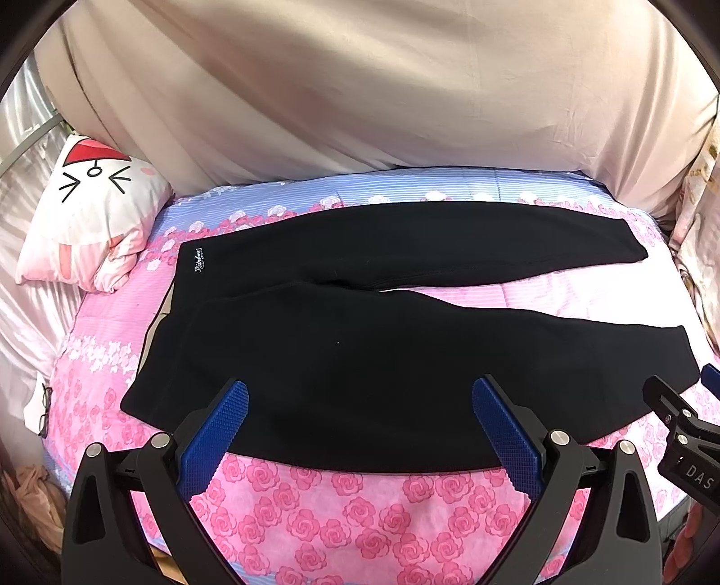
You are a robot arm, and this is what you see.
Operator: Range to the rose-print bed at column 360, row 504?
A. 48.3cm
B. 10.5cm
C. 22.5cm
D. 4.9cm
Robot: C.
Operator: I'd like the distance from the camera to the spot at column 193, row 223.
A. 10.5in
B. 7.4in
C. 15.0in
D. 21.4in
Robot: D.
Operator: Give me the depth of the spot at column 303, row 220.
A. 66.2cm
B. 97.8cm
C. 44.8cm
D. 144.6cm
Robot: C.
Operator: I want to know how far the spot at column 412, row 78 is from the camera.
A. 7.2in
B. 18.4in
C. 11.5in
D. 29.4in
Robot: C.
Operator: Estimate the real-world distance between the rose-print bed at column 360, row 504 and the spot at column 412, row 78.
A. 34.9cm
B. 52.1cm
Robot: B.
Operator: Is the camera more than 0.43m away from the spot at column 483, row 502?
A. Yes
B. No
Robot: B.
